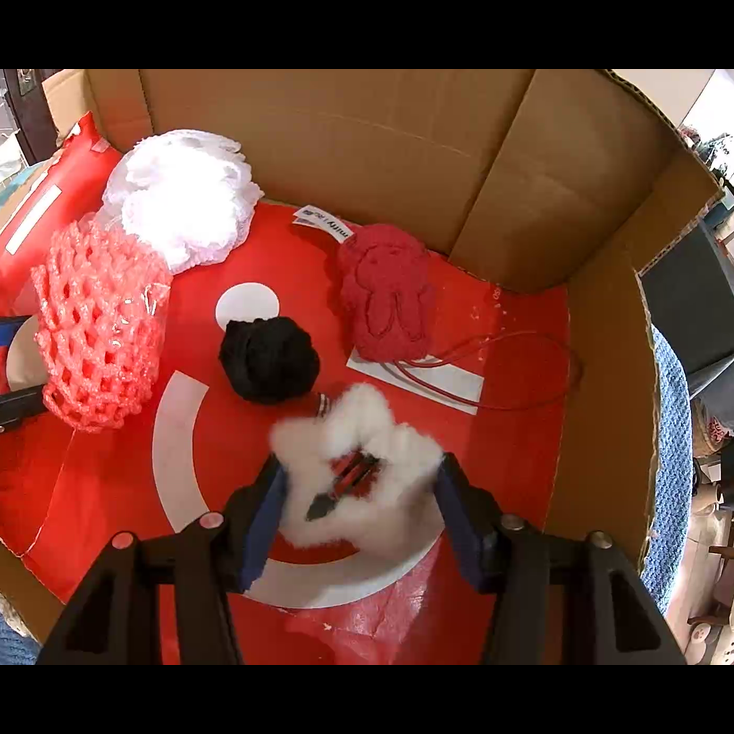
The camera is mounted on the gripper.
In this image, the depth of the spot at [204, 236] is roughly 12.6 cm.
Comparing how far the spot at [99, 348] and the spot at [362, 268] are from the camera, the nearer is the spot at [99, 348].
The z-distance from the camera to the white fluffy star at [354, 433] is 11.5 cm.
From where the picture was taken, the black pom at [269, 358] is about 11.2 cm away.
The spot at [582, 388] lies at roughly 11.5 cm from the camera.
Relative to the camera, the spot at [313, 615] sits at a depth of 10.0 cm.
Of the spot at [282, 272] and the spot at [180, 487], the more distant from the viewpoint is the spot at [282, 272].
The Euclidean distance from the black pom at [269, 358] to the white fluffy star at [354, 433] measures 4.1 cm.
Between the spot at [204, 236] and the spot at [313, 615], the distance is 17.2 cm.
